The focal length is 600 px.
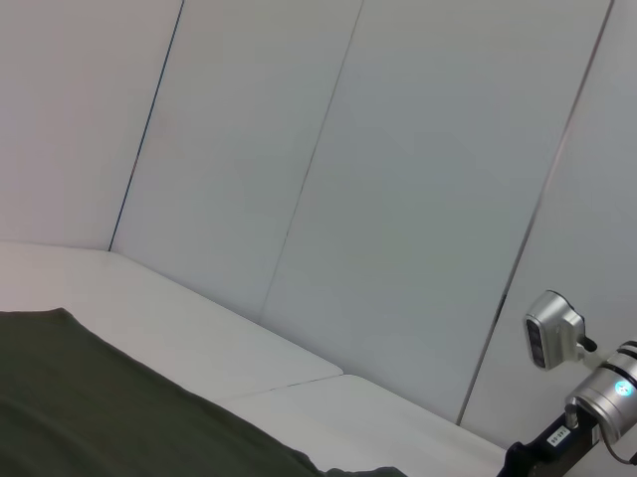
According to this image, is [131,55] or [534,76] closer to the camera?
[534,76]

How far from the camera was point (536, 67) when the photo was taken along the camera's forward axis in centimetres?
86.3

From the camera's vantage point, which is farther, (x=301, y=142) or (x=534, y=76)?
(x=301, y=142)

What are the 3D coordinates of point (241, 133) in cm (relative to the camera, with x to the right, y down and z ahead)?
(-12.7, -19.7, 109.9)

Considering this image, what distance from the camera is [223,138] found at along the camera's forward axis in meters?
1.115

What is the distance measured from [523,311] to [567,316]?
0.788 ft

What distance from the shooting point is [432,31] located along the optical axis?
3.100ft

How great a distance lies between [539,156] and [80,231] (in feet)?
2.656

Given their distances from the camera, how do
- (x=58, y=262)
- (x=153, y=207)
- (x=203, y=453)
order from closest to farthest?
(x=203, y=453) < (x=58, y=262) < (x=153, y=207)

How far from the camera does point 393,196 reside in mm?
952

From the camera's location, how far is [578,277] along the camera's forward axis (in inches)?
32.14

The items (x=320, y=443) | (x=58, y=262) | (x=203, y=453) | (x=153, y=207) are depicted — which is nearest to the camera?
(x=203, y=453)

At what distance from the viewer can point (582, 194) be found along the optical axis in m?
0.822

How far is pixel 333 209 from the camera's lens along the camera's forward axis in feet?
3.288

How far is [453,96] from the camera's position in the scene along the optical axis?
919mm

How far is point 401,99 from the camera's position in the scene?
96.0 cm

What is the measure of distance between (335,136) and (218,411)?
540 mm

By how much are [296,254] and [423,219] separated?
0.231 meters

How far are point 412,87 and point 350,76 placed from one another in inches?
4.48

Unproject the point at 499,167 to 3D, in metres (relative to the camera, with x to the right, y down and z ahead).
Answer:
(0.269, -0.108, 0.877)

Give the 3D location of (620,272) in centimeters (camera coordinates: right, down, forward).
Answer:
(40.0, 4.0, 79.4)

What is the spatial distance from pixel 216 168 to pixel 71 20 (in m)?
0.335

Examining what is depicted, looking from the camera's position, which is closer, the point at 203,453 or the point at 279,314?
the point at 203,453
